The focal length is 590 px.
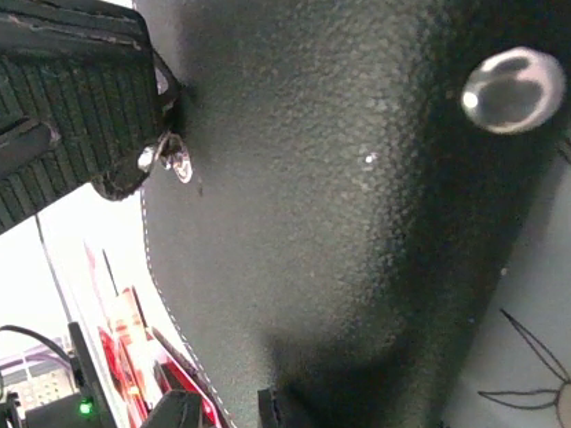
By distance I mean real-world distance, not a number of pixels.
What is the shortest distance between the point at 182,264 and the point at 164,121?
3.7cm

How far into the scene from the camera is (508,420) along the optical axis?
72 mm

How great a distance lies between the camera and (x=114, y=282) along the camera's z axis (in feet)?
1.021

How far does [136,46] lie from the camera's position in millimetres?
78

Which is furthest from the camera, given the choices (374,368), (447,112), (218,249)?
(218,249)

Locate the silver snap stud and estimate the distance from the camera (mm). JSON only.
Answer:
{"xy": [512, 90], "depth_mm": 45}

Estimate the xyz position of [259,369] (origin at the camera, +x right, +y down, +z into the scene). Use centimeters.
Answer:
(-0.4, 2.5, 9.4)

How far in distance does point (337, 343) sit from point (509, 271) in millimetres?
20

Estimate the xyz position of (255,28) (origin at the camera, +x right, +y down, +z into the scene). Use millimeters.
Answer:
(-3, -20, 63)

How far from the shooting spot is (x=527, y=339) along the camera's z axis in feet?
0.216

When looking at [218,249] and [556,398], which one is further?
[218,249]

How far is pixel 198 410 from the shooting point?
0.085 m

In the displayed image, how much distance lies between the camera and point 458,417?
80 mm

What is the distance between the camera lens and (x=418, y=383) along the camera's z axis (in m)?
0.068

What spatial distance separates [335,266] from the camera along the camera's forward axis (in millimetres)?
65

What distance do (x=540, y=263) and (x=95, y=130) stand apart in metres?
0.057

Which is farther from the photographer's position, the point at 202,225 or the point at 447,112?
the point at 202,225
